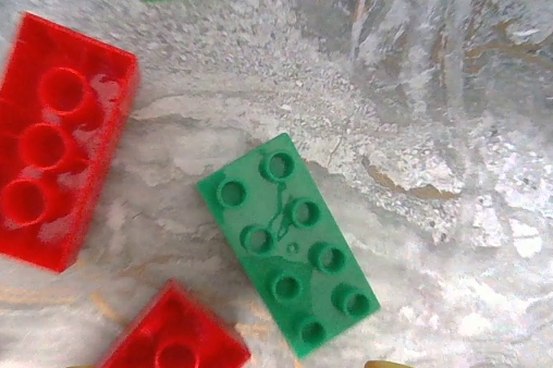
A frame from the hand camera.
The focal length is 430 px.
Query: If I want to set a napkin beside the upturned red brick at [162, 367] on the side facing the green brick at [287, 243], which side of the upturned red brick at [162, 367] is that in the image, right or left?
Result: right
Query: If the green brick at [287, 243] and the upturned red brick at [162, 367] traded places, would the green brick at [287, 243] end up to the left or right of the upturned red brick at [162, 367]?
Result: left
